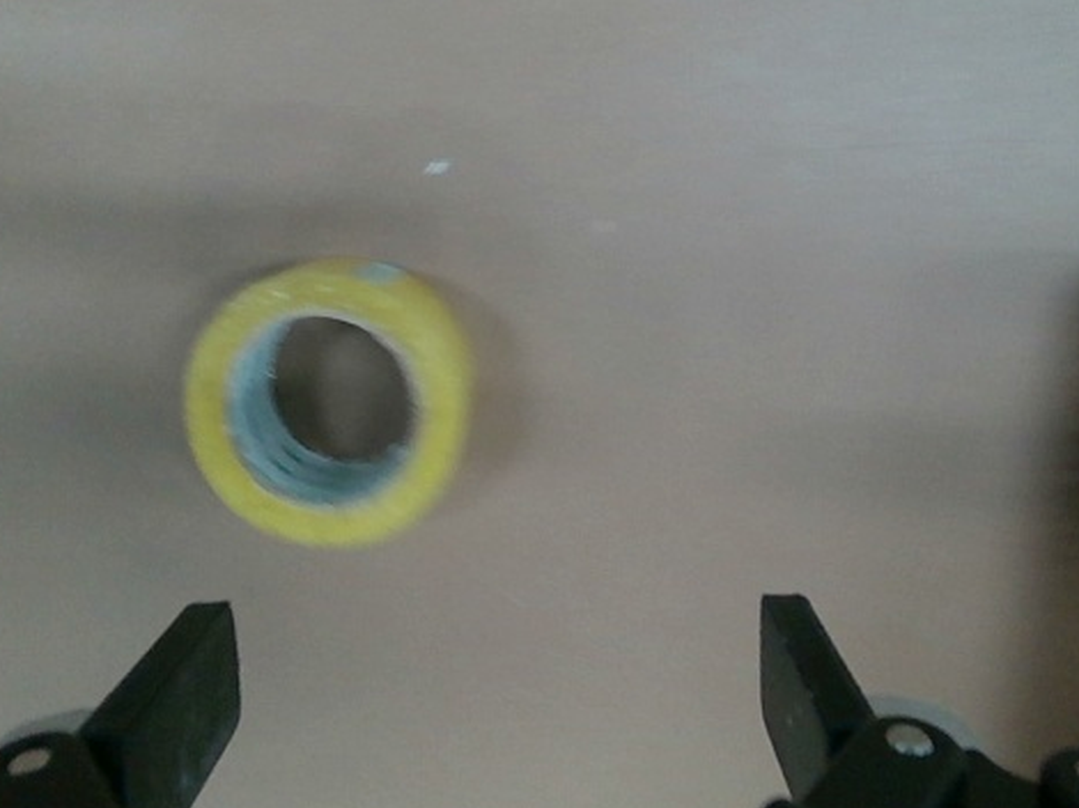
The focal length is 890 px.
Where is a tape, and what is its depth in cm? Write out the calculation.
Location: (306, 494)
Edges: (329, 260), (329, 545)
Size in pixels = 545 − 260 = 285 px
Physical size ≈ 11.3 cm
Depth = focal length × physical size / size in pixels = 890 × 11.3 / 285 = 35.3 cm
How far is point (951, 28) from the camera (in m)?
0.356
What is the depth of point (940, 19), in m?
0.356
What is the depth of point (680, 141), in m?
0.366
